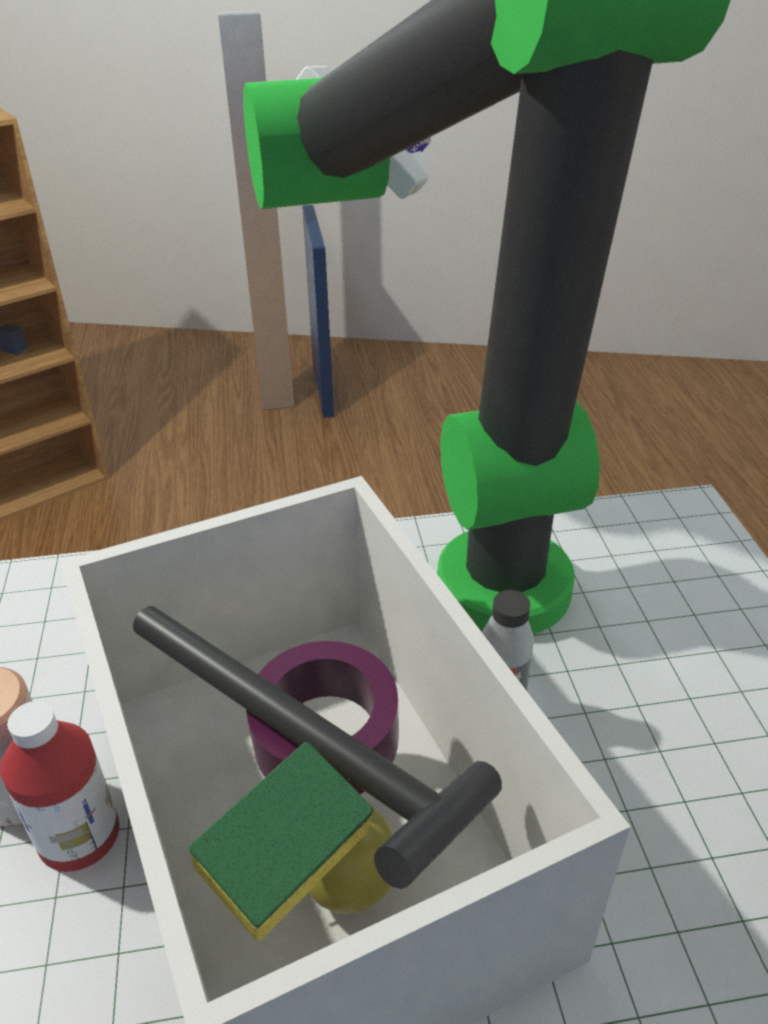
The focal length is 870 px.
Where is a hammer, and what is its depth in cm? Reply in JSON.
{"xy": [340, 752], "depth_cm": 57.4}
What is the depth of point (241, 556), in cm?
74.8
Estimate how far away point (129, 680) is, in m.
0.774
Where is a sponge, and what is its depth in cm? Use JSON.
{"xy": [281, 839], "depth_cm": 52.5}
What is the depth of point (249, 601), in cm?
78.2
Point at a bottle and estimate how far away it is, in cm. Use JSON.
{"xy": [58, 789], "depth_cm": 60.4}
